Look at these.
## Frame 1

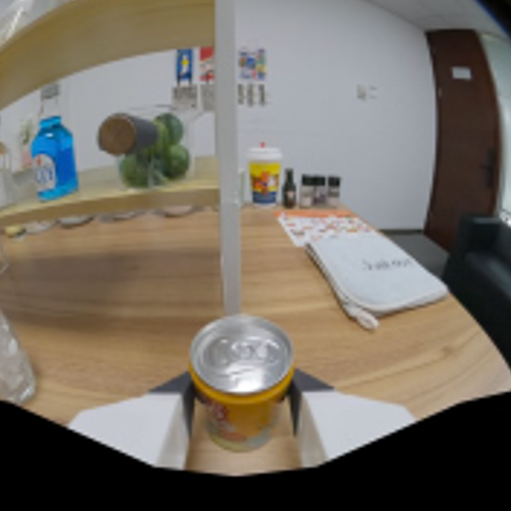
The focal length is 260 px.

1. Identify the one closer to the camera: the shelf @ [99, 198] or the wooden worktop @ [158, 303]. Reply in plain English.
The shelf.
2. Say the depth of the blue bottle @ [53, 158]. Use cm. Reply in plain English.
13.2cm or so.
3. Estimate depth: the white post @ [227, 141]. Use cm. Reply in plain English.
13.4cm, roughly.
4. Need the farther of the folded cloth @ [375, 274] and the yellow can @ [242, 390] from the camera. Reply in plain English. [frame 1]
It would be the folded cloth.
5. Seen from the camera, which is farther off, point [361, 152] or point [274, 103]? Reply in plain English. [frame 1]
I'd go with point [361, 152].
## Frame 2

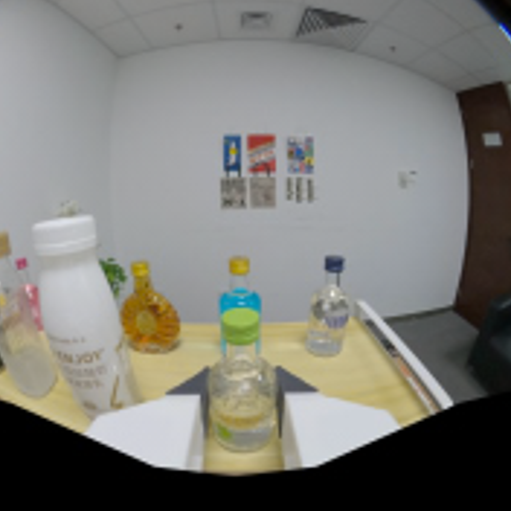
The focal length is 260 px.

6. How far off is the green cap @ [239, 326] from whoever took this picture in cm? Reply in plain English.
It's about 11.7cm away.
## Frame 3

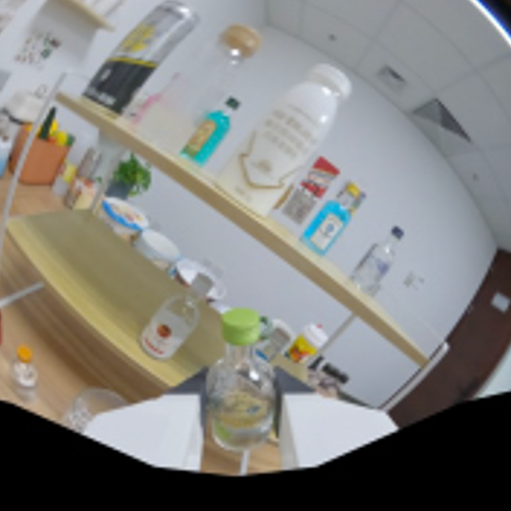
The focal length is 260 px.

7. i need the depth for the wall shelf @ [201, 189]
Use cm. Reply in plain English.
Maybe 16.8cm.
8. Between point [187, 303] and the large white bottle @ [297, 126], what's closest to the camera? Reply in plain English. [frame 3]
The large white bottle @ [297, 126] is in front.
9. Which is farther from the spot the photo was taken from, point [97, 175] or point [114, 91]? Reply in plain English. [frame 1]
Point [114, 91] is deeper.
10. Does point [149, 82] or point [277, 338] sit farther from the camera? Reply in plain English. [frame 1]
Point [149, 82] is further away.
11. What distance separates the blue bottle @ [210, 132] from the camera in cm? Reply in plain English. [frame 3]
Its depth is about 28.2cm.
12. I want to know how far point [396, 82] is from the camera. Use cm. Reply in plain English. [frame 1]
Looks like 168.5cm.
